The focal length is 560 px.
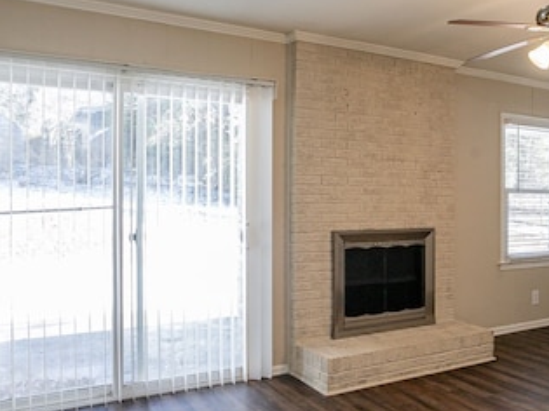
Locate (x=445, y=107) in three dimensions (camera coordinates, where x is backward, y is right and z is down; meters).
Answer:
(-4.93, 1.56, -0.89)

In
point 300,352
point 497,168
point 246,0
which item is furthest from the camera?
point 497,168

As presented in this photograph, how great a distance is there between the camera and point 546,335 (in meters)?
5.40

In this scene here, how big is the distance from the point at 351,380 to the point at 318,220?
1217 millimetres

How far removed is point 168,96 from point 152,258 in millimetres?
1121

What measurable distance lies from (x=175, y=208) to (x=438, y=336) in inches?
91.4

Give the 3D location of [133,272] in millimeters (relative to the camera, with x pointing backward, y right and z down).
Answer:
(-3891, -927, 447)

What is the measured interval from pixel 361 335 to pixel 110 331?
1.91m

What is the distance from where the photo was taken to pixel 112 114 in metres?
3.80

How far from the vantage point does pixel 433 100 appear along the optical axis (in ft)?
16.0

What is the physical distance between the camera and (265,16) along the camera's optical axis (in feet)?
12.8

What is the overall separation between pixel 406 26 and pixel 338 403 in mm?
2698

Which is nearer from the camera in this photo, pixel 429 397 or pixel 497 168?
pixel 429 397

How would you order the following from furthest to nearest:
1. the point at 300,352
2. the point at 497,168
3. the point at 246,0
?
the point at 497,168 > the point at 300,352 > the point at 246,0

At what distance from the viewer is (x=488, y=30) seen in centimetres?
400

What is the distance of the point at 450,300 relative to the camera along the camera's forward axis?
4.96 metres

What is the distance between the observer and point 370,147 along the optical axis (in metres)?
4.57

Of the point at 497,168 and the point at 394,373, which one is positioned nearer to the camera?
the point at 394,373

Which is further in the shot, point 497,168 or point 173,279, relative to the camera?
point 497,168

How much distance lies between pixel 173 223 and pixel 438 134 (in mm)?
2468

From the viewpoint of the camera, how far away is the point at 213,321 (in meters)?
4.14

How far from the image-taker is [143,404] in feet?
12.6

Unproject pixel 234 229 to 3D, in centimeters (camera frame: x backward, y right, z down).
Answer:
(-421, -28, 17)
